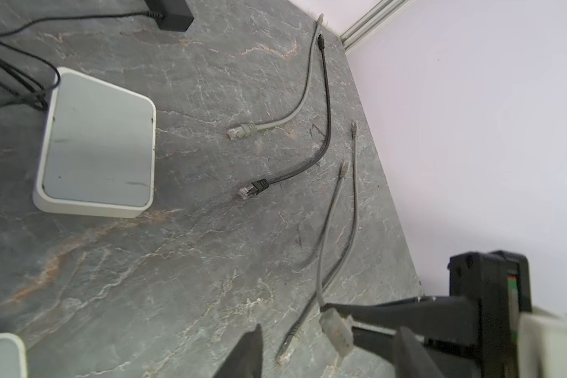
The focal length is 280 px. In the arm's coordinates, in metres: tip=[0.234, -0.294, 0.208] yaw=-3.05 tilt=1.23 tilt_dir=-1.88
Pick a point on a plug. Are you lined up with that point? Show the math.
Plug: at (336, 327)
Going straight down, the gripper lands at: (121, 370)
Offset right in the image ≈ 0.049 m
Offset up in the image ≈ 0.016 m
Image right, in the arm's axes = (cos(yaw), sin(yaw)) = (cos(-3.05), sin(-3.05)) = (-0.996, -0.091)
Image up, in the arm's axes = (-sin(yaw), cos(yaw)) = (0.091, -0.996)
Move = offset right × image right + offset up × image up = 0.049 × (-0.996, -0.091) + 0.016 × (0.091, -0.996) = (-0.047, -0.020) m
New position = tip + move = (0.234, -0.294) + (-0.047, -0.020) = (0.187, -0.314) m
Length of the move = √((-0.047)² + (-0.020)²) = 0.051 m
Lined up (within 0.02 m)? 0.051 ≥ 0.02, so no
